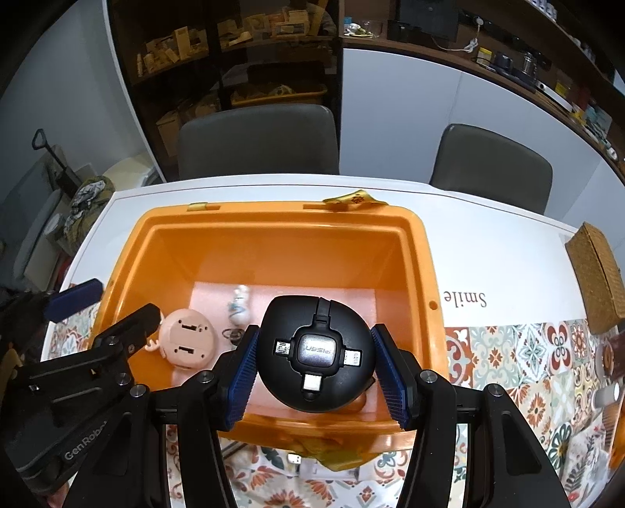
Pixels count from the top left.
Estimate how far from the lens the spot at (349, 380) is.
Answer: The depth is 9.4 cm.
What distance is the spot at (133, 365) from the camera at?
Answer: I'd say 18.0 cm.
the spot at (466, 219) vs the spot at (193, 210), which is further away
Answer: The more distant is the spot at (466, 219).
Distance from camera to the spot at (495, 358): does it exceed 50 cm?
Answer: No.
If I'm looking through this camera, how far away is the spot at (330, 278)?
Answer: Roughly 29.1 cm from the viewpoint.
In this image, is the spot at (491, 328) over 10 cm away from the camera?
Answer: Yes.
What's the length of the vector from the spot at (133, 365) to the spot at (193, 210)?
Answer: Around 17.4 cm.
